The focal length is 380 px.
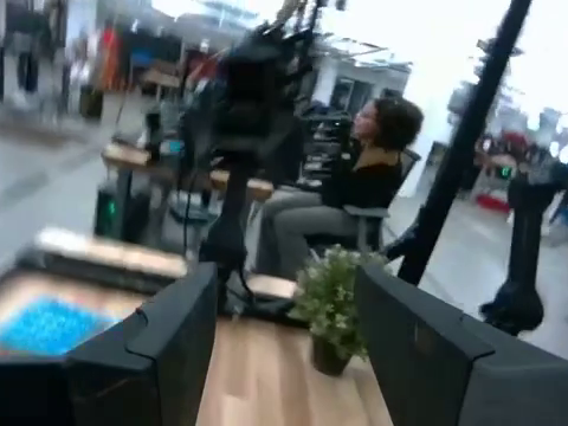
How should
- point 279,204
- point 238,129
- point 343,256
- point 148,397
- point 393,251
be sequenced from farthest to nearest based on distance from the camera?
point 279,204 → point 393,251 → point 343,256 → point 238,129 → point 148,397

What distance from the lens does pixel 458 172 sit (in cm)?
67.9

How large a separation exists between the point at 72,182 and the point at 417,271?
3495 millimetres

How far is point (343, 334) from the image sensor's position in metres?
0.568

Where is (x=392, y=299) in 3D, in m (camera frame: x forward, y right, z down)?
(0.083, 0.023, 0.019)

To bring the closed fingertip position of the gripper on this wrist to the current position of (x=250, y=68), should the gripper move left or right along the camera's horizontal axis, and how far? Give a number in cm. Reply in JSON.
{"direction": "left", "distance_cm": 4.3}

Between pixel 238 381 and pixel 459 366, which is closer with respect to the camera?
pixel 459 366

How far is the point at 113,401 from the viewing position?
4.1cm

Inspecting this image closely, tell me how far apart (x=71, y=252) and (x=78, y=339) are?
28.3cm

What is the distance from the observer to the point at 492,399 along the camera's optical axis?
2.20 inches

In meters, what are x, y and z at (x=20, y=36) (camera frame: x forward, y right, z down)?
(4.688, -3.398, -2.285)

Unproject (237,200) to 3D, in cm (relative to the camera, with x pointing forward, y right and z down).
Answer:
(68.4, -8.5, -2.2)

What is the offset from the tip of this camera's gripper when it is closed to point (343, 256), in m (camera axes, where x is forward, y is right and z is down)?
(0.527, 0.094, 0.051)

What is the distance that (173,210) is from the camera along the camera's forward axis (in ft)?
9.328

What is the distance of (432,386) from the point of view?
0.230ft

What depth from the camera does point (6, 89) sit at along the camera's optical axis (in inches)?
191.44

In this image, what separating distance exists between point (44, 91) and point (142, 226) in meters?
3.835

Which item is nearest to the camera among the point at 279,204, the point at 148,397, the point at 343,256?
the point at 148,397

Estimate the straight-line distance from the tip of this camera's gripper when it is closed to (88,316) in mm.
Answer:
592

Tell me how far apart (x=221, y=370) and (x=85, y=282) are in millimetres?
324

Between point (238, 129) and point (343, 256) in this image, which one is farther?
point (343, 256)

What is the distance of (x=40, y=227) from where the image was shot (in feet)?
8.319

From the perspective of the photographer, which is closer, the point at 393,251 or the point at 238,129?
the point at 238,129

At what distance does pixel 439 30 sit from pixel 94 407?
5.537m

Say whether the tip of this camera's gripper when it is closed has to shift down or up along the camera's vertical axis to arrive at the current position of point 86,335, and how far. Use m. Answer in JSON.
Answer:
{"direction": "down", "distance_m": 0.165}

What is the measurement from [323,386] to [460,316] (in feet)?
2.034

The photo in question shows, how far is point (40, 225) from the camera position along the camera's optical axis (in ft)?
8.430
